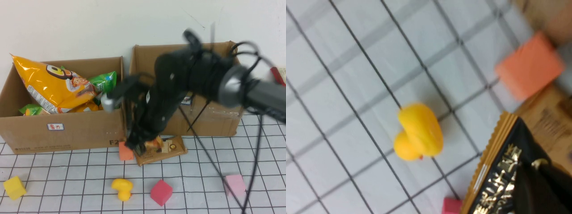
- Relative to the camera, is the black-and-gold snack packet at <496, 178> farther off than the point at <377, 82>?
= No.
- Which lies at the greater depth: the point at <303, 151> or the point at <430, 150>?
= point at <303, 151>
- Tell me the distance from the camera to the point at <367, 202>. In inches, please. Leave out the unit.
= 11.1
